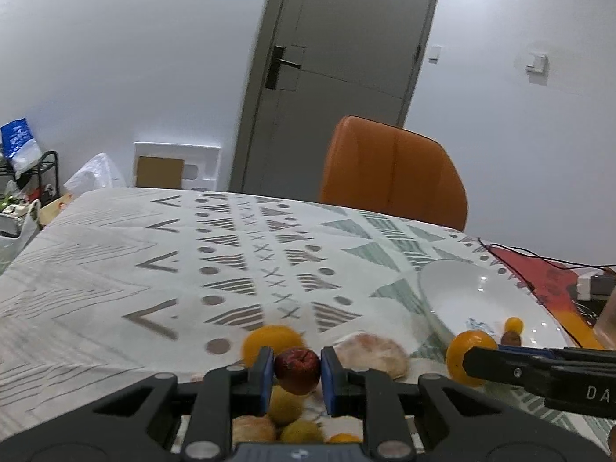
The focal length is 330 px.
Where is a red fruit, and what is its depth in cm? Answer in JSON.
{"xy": [296, 367], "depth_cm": 12.9}
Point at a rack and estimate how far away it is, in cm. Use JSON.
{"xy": [49, 160], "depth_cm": 127.6}
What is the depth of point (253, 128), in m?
1.531
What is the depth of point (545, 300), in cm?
46.7
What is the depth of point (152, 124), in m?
1.393
